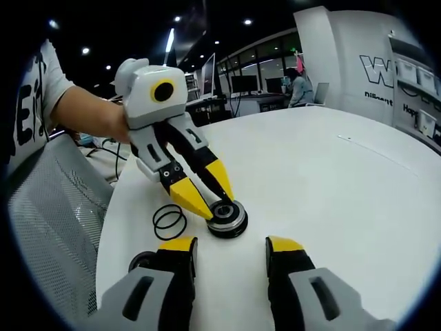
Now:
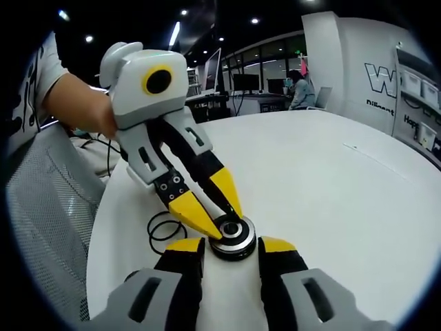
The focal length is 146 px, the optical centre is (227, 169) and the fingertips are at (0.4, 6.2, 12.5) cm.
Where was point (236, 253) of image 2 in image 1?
[228, 231]
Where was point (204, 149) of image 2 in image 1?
[201, 146]
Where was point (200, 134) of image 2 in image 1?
[198, 134]
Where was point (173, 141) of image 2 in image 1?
[176, 140]
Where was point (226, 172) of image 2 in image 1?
[219, 163]
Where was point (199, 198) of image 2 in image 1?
[195, 184]
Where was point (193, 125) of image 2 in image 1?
[192, 127]
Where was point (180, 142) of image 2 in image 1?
[182, 140]
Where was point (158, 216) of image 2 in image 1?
[162, 209]
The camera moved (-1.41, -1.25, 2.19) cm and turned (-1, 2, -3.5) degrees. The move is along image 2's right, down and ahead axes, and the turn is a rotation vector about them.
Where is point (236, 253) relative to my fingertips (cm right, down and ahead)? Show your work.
Same point in image 1: (228, 231)
Lens distortion: too large to triangulate
Depth by eye ≈ 10.5 cm
Right of the camera ≈ 0.8 cm
Down from the camera ≈ 6.9 cm
Offset = (right, down, depth) - fingertips = (0.8, 6.9, 10.5) - (0.4, 6.2, 12.5) = (0.4, 0.7, -2.0) cm
Between the fingers? yes
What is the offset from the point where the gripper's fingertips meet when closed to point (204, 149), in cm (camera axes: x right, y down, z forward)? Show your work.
Same point in image 1: (201, 146)
Lens distortion: small
Without the rotation = (201, 146) rotated by (1, -2, 3.5) degrees = (197, 142)
Disparity in x = 197 - 204 = -7 px, too small to triangulate
Depth by eye ≈ 13.1 cm
Right of the camera = (x - centre x) · depth / focal length = (204 - 227) · 13.1 / 146 = -2.1 cm
Down from the camera = (y - centre y) · depth / focal length = (149 - 169) · 13.1 / 146 = -1.8 cm
Offset = (right, down, depth) - fingertips = (-2.1, -1.8, 13.1) - (0.4, 6.2, 12.5) = (-2.5, -8.0, 0.6) cm
Between the fingers? no
